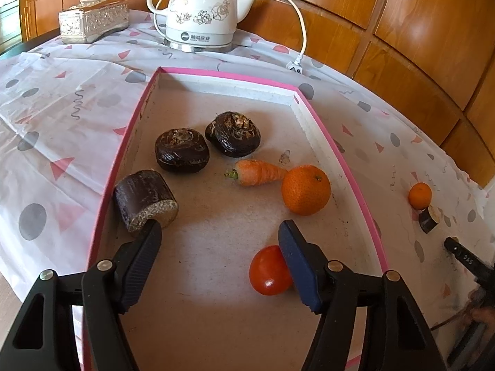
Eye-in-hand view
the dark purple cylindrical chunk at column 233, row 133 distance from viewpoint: 0.18 m
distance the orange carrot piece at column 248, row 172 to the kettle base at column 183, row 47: 0.33 m
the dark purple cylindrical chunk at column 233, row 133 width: 0.04 m
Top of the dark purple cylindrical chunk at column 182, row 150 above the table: 0.03 m
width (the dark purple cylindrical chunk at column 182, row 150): 0.04 m
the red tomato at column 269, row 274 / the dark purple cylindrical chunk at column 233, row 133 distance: 0.11 m
